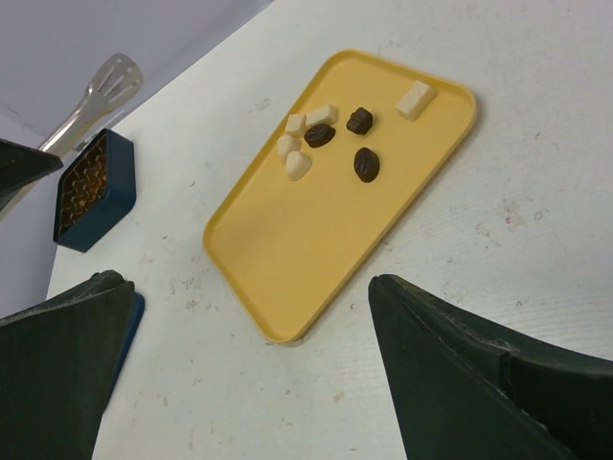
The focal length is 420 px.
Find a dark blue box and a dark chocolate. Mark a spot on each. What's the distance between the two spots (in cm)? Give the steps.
Dark blue box: at (97, 181), depth ≈ 76.8 cm
Dark chocolate: at (365, 163), depth ≈ 41.5 cm
Gap in the image plane ≈ 40.4 cm
Depth gap = 76.8 - 41.5 = 35.3 cm
Distance = √(gap in the image plane² + depth gap²) = √(40.4² + 35.3²) = 53.6 cm
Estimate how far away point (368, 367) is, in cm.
35.8
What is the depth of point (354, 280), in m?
0.396
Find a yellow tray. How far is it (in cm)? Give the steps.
Location: (294, 232)
Edge pixels: (236, 294), (418, 71)
Span in the image = √((418 - 236)² + (294 - 71)²) = 288 px
Actual span ≈ 30.9 cm
Distance from the camera = focal length × actual span / span in the image = 420 × 30.9 / 288 = 45.1 cm
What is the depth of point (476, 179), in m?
0.351
